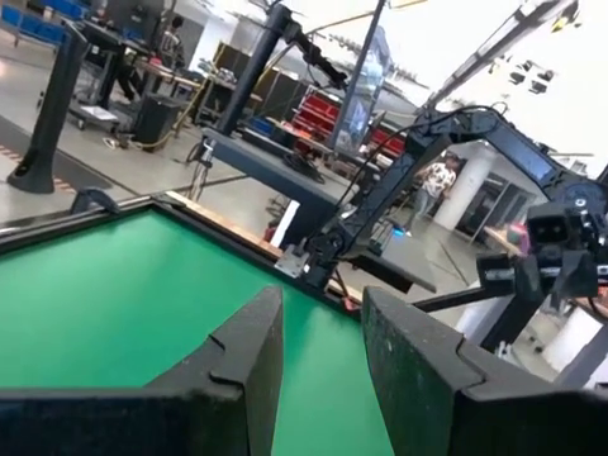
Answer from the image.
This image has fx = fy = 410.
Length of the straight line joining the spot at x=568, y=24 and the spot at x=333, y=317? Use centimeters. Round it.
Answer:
Around 404 cm, point to point.
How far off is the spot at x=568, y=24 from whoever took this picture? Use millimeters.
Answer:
Roughly 3589 mm from the viewpoint.
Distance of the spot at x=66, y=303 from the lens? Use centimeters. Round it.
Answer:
45 cm or so.
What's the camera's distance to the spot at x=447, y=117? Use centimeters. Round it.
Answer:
Around 68 cm.
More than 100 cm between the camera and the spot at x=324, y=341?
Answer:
no
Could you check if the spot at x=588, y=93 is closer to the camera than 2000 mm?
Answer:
no
